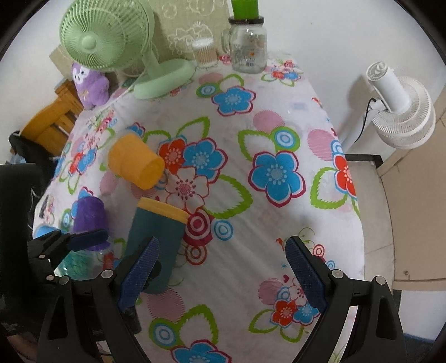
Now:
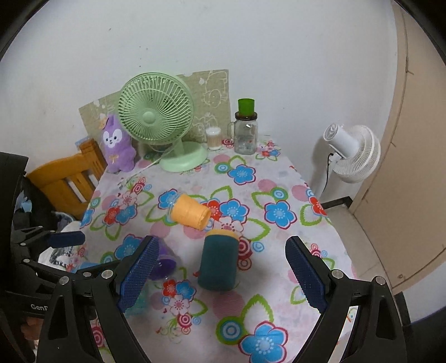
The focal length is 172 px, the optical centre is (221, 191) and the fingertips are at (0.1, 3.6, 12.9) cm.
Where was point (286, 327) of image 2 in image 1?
[232, 354]
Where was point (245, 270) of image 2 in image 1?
[195, 264]
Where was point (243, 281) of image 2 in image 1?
[189, 280]
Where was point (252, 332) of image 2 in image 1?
[188, 345]
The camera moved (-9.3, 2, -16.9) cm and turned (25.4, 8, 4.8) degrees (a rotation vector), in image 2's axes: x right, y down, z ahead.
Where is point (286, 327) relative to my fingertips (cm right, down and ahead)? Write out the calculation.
In image 1: (232, 354)
Lens distortion: too large to triangulate
Depth: about 21.4 cm
Right of the camera: about 11.4 cm
Down from the camera: about 23.8 cm
From the fingertips = (right, down, depth) - fingertips = (11.4, 23.8, 21.4) - (0.1, 3.6, 12.9) = (11.3, 20.2, 8.5) cm
Is that point where the fingertips would close? no
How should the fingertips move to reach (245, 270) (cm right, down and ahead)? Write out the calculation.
In image 1: (195, 264)
Lens distortion: small
With the camera's turn undone = (195, 264) rotated by (-25.4, -8, -4.8) degrees = (167, 395)
Disparity in y = 395 - 270 = 125 px
Pixels from centre = 395 - 191 = 204 px
Depth = (focal length * move down - pixels from centre * move ahead) / disparity = (172 * 2 - 204 * (-16.9)) / 125 = (344 - (-3447.6)) / 125 = 3791.6 / 125 = 30.3 cm
Right of the camera: about 4.6 cm
Down from the camera: about 15.2 cm
From the fingertips = (right, down, depth) - fingertips = (4.6, 15.2, 30.3) - (0.1, 3.6, 12.9) = (4.5, 11.6, 17.4) cm
Is that point where the fingertips would close? no
